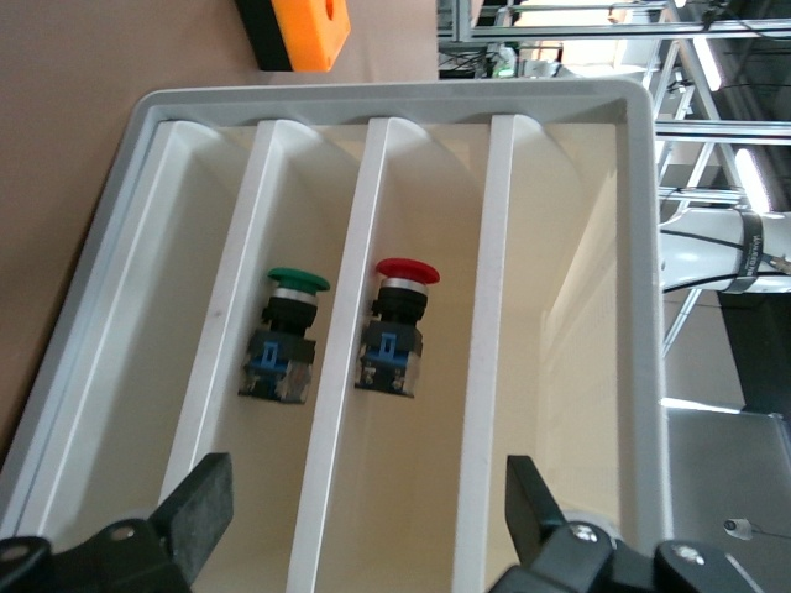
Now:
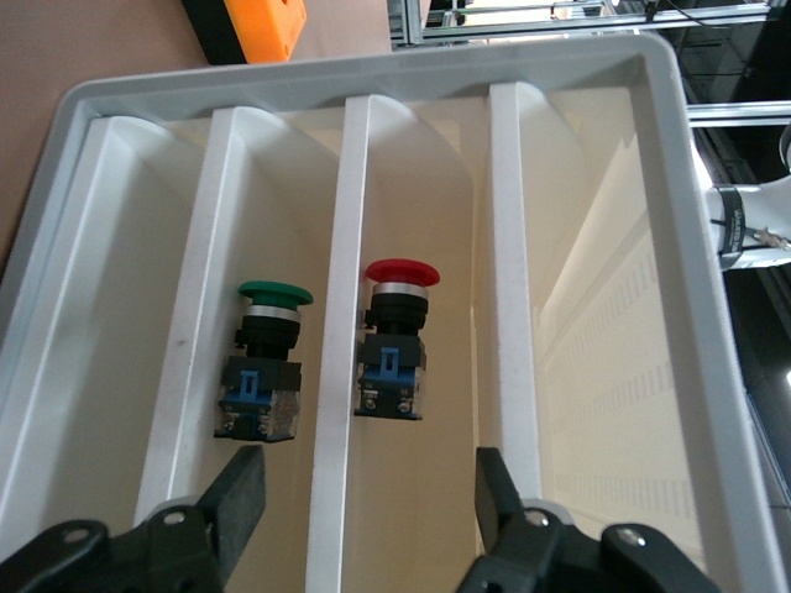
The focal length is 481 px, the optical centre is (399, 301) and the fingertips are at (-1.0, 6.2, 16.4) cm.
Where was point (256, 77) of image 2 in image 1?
[296, 95]
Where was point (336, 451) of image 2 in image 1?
[332, 417]
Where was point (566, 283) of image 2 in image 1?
[567, 290]
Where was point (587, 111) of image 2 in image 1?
[581, 142]
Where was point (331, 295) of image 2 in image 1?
[340, 286]
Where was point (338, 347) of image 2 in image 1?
[342, 330]
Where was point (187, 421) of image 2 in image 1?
[217, 378]
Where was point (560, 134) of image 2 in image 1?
[556, 159]
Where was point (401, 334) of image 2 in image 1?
[400, 323]
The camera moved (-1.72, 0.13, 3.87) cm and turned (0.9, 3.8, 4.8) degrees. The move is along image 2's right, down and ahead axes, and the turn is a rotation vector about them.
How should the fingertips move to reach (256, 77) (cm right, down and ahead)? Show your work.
Same point in image 1: (296, 95)
Lens distortion: small
Corrected for the turn = (296, 95) rotated by (-0.9, -3.8, -4.8) degrees = (246, 111)
Parallax in y = 111 − 77 = 34 px
Pixels from centre = 111 − 301 = -190 px
Depth = (focal length × move down − pixels from centre × move ahead) / parallax = (481 × 0.13 − (-190) × 3.87) / 34 = (62.53 − (-735.3)) / 34 = 797.83 / 34 = 23.5 cm
Right of the camera ≈ -7.1 cm
Down from the camera ≈ -11.1 cm
From the fingertips = (right, down, depth) − fingertips = (-7.1, -11.1, 23.5) − (-1.0, 6.2, 16.4) = (-6.1, -17.3, 7.1) cm
Would the fingertips close on that exact spot? no
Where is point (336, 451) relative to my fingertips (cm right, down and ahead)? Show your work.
Same point in image 1: (332, 417)
Lens distortion: small
Corrected for the turn = (332, 417) rotated by (-0.9, -3.8, -4.8) degrees = (309, 433)
Parallax in x = 309 − 336 = -27 px
Pixels from centre = 309 − 399 = -90 px
Depth = (focal length × move right − pixels from centre × move ahead) / parallax = (481 × (-1.72) − (-90) × 3.87) / (-27) = (-827.32 − (-348.3)) / (-27) = -479.02 / (-27) = 17.7 cm
Right of the camera = (x − centre x) × depth / focal length = (336 − 399) × 17.7 / 481 = -2.3 cm
Down from the camera = (y − centre y) × depth / focal length = (451 − 301) × 17.7 / 481 = 5.5 cm
From the fingertips = (right, down, depth) − fingertips = (-2.3, 5.5, 17.7) − (-1.0, 6.2, 16.4) = (-1.3, -0.7, 1.3) cm
Would the fingertips close on that exact spot? maybe
